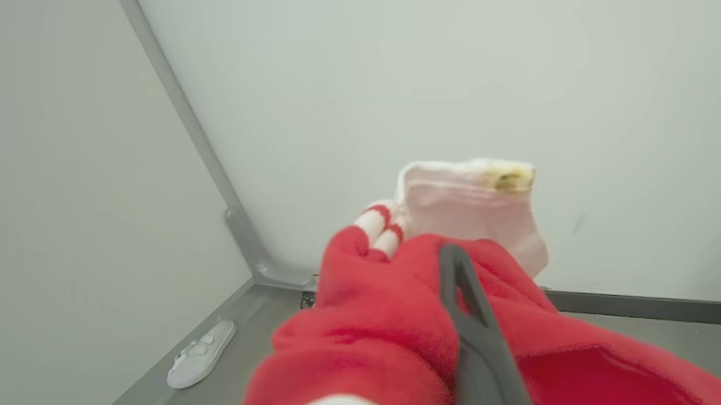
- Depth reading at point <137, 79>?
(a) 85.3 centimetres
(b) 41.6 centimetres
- a
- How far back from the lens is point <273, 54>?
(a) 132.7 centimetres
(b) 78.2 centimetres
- b
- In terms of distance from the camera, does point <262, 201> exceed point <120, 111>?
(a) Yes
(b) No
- a
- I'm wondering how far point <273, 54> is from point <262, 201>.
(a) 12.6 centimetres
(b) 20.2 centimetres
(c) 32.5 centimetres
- c
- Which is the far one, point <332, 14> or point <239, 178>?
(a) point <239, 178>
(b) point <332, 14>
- a
